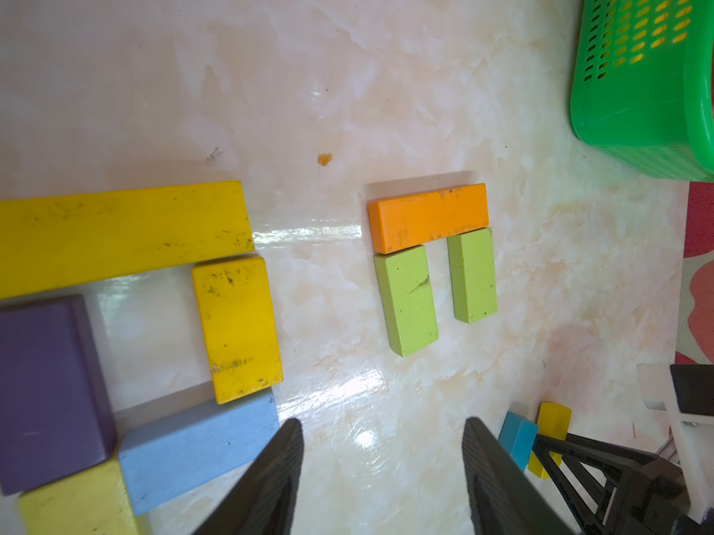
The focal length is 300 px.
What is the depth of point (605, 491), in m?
0.22
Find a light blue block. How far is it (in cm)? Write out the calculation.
Position in the image: (175, 454)
Endpoints: (187, 410), (213, 478)
Apparent span = sqrt((213 - 187)^2 + (478 - 410)^2) = 73 px
Actual span ≈ 3.1 cm
Depth = focal length * actual span / apparent span = 300 * 3.1 / 73 = 12.7 cm
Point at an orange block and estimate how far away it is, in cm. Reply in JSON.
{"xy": [413, 220], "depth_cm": 17.8}
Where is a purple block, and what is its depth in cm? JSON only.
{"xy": [35, 381], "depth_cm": 10.4}
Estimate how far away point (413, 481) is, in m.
0.22
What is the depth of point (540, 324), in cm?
27.6
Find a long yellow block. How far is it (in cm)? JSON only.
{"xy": [56, 242], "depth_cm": 10.3}
